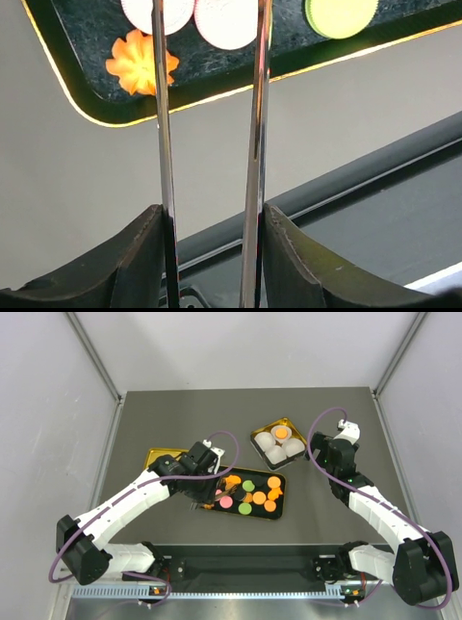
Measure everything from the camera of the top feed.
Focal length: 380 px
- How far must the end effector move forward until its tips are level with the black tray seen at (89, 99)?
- 11 cm.
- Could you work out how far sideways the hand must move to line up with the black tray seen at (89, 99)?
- I'd say 8 cm left.
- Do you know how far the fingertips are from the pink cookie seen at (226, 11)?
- Close to 14 cm.
